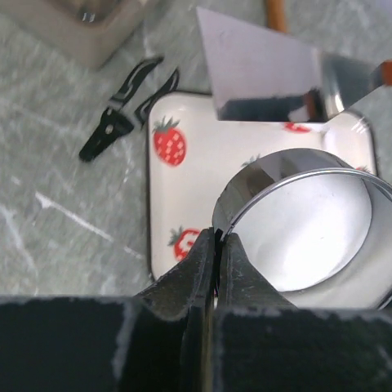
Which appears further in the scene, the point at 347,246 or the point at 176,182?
the point at 176,182

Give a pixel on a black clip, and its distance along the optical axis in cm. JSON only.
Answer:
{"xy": [111, 127], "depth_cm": 44.5}

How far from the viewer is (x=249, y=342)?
0.031 meters

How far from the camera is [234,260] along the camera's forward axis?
4.16 inches

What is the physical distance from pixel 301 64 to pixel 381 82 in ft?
0.274

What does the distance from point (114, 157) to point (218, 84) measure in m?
0.264

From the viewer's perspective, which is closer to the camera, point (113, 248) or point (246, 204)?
point (246, 204)

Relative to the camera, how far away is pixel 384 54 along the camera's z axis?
595mm

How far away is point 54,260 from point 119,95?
213mm

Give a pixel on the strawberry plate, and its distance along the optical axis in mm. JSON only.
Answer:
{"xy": [178, 188], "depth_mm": 455}

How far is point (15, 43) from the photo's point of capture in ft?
1.466

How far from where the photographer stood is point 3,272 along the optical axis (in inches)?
15.63

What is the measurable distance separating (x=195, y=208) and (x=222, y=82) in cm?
25.8

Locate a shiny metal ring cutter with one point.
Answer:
(313,229)

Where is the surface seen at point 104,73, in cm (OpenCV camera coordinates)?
(-11.5, -15.5, 46.5)

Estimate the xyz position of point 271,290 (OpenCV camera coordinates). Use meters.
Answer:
(0.018, 0.023, 0.084)

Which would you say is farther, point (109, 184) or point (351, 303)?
point (109, 184)

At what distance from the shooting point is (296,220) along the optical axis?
15.2 centimetres

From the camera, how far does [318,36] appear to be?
0.564m

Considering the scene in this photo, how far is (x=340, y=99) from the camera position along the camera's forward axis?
31.3 cm
